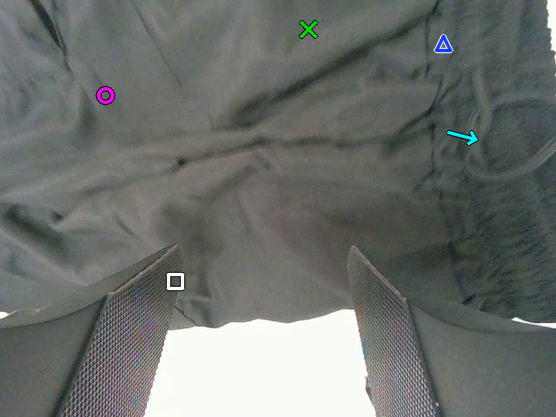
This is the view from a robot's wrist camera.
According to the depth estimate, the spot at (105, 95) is 272mm from the camera.
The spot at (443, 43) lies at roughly 164mm from the camera.
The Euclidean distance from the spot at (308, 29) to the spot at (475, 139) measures 106mm.
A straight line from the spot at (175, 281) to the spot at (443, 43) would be 170mm long.
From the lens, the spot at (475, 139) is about 170mm away.
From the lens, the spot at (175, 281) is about 143mm away.
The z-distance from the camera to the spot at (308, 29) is 182mm.
